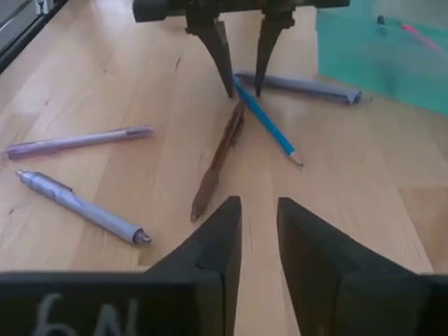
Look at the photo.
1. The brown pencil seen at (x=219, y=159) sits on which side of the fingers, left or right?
Left
